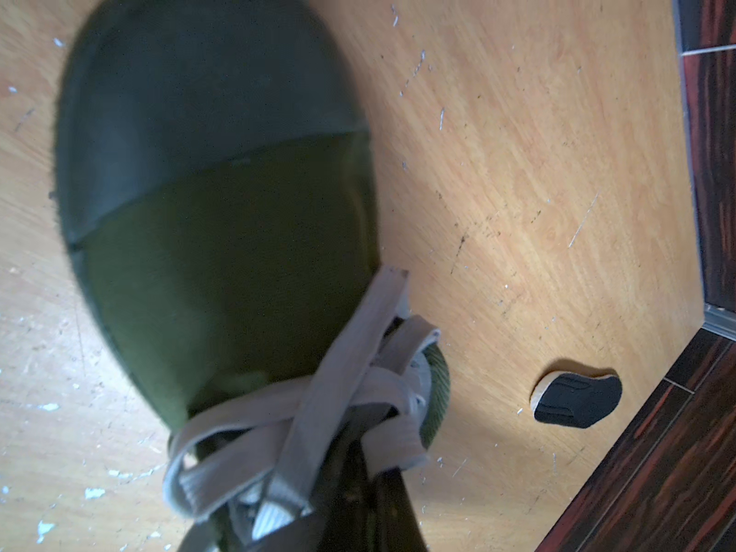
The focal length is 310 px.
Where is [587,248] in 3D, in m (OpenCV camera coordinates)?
(0.214, -0.025, 0.307)

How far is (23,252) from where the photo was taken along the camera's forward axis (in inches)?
4.69

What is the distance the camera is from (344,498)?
71mm

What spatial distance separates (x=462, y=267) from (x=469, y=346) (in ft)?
0.246

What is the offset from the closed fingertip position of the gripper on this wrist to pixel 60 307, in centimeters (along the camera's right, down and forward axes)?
(-13.1, -3.9, 3.6)

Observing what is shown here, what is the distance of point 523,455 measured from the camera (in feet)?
1.316

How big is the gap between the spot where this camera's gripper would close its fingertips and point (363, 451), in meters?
0.011

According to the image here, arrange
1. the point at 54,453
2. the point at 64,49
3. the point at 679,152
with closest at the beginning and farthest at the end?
1. the point at 64,49
2. the point at 54,453
3. the point at 679,152

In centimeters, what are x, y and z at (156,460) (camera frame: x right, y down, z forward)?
(-12.2, 9.9, 17.5)

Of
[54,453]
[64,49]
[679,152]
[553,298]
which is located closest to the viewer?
[64,49]

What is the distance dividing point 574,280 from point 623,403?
0.341m

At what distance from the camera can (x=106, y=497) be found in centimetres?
16.9

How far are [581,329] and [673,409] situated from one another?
400 mm

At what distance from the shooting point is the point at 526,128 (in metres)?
0.218

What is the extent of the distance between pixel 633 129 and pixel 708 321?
1.700 feet

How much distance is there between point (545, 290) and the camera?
0.977ft

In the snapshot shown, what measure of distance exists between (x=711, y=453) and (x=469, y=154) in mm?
679

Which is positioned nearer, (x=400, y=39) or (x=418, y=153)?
(x=400, y=39)

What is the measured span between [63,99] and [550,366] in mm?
430

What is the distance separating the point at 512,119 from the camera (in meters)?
0.209

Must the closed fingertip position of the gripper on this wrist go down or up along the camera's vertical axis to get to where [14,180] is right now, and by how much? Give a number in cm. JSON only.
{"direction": "up", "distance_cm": 8.4}

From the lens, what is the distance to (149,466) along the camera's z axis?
17.4cm

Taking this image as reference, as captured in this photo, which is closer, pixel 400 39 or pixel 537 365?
pixel 400 39

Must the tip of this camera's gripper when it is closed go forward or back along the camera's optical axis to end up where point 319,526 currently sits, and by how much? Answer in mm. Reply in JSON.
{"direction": "back", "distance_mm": 19}

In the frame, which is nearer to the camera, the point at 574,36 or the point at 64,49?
the point at 64,49

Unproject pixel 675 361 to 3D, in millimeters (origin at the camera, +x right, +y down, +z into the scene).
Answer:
(575, 149, 586)

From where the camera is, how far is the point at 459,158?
0.199m
